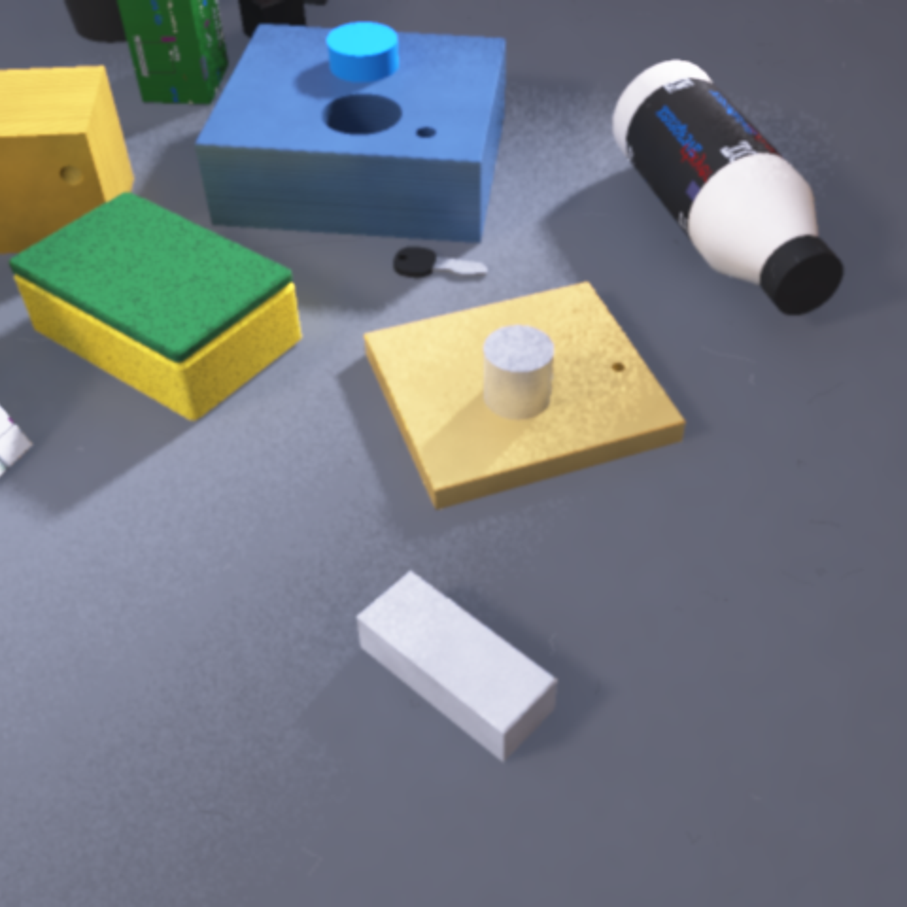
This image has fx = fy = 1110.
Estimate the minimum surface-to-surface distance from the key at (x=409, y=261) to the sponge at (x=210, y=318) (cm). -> 5.6
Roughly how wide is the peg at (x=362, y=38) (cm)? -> 3.2
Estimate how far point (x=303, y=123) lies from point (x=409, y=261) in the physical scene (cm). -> 7.7
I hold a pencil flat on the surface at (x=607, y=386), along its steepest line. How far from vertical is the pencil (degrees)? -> 90
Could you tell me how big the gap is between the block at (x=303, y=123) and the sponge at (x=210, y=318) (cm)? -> 3.4
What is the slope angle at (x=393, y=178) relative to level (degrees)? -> 90
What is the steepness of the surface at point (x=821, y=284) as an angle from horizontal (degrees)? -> 90
